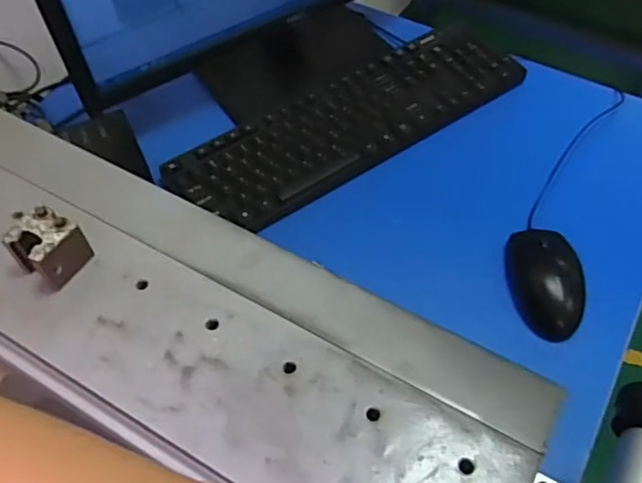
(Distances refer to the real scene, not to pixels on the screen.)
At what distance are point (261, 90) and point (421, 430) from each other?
1.823 ft

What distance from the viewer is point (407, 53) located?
2.360ft

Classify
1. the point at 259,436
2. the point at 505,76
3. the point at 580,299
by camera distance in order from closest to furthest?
1. the point at 259,436
2. the point at 580,299
3. the point at 505,76

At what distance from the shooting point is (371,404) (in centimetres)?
31.1

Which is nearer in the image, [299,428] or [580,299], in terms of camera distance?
[299,428]

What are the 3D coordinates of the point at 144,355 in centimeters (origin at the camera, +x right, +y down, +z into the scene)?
(-9.4, 6.1, 32.7)

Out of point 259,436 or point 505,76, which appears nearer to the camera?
point 259,436

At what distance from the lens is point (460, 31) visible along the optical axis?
0.751 meters

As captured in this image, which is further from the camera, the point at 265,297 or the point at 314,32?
the point at 314,32

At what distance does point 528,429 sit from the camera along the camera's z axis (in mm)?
302

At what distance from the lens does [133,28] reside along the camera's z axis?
58.9cm

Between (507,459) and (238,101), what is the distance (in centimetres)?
59.6

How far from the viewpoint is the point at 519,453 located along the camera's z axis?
0.960ft

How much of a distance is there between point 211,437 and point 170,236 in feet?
0.412

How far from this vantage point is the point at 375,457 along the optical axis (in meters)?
0.298

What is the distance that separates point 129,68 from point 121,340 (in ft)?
1.214

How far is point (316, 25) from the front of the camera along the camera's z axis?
718 mm

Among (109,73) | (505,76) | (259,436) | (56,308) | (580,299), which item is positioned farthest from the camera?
(505,76)

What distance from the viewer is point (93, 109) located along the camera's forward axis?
634mm

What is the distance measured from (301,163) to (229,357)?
1.140ft

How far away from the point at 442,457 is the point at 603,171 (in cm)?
47.4

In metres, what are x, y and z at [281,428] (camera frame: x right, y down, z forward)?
(-0.020, 0.092, 0.304)

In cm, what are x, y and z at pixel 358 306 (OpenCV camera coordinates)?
(2.1, 3.6, 34.4)
